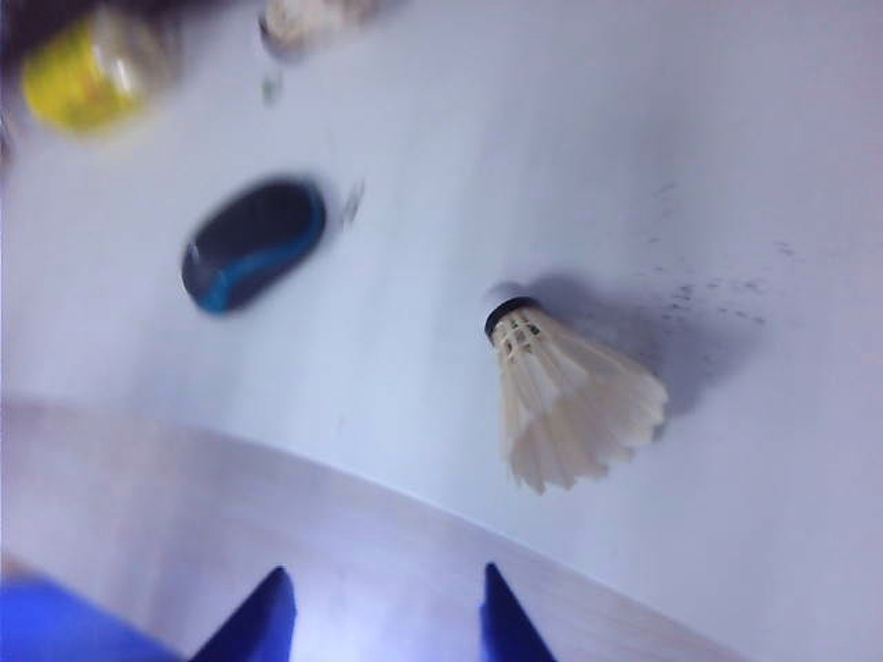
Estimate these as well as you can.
> If this photo were rotated 180 degrees, would the badminton ball @ 581,406 end up to the right or left of the mouse @ 262,233?
left
> In which direction, leftward or rightward from the camera, would a sideways sweep of the badminton ball @ 581,406 bring it into contact with the mouse @ 262,233?
leftward
